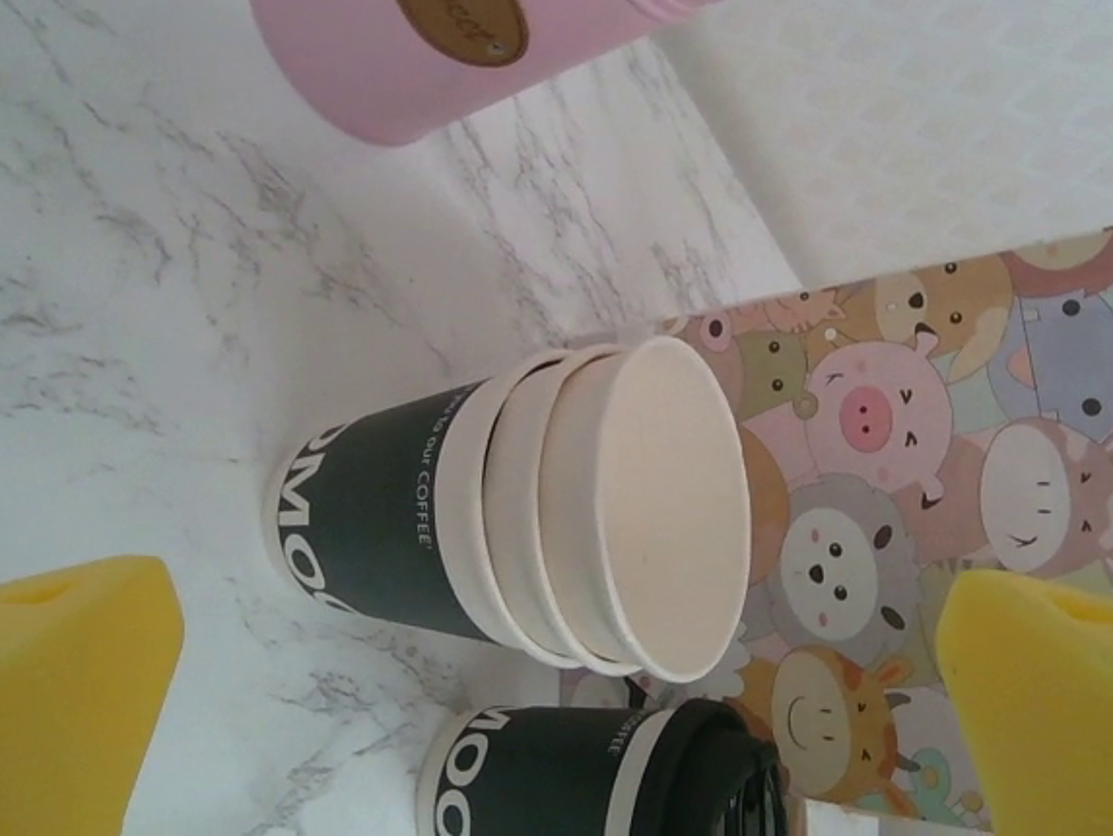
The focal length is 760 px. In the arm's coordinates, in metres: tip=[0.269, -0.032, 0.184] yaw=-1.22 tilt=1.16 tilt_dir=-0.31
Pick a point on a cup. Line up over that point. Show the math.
Cup: at (643, 494)
Spot straight below the gripper: (3, 591)
Error right in the picture ~ 0.136 m
Error up in the picture ~ 0.033 m
Picture right, in the arm's axes = (cos(yaw), sin(yaw)) = (cos(-1.22), sin(-1.22)) = (0.344, -0.939)
Picture up, in the arm's axes = (-sin(yaw), cos(yaw)) = (0.939, 0.344)
Move = error right * picture right + error up * picture up = 0.136 * (0.344, -0.939) + 0.033 * (0.939, 0.344) = (0.078, -0.116) m
Target = tip + move = (0.269, -0.032) + (0.078, -0.116) = (0.347, -0.148) m
Distance to move = sqrt(0.078**2 + (-0.116)**2) = 0.140 m
Already lined up (within 0.02 m)? 0.140 >= 0.02, so no
